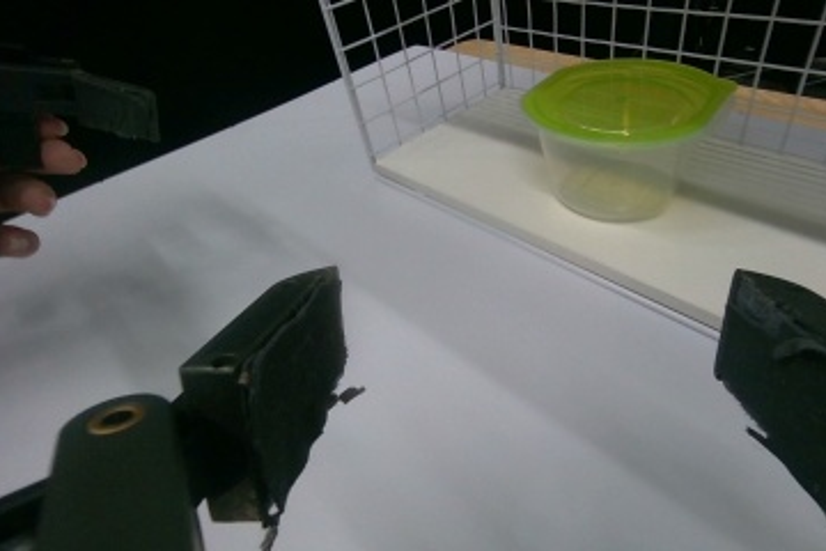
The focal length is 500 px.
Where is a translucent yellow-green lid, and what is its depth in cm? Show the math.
Position in the image: (645, 102)
Opposite edges: (524, 102), (723, 102)
Span in pixels = 723 - 524 = 199 px
True span ≈ 10.4 cm
Distance = focal length × true span / span in pixels = 500 × 10.4 / 199 = 26.1 cm
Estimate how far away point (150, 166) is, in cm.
45.6
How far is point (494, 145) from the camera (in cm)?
37.5
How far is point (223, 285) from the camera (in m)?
0.314
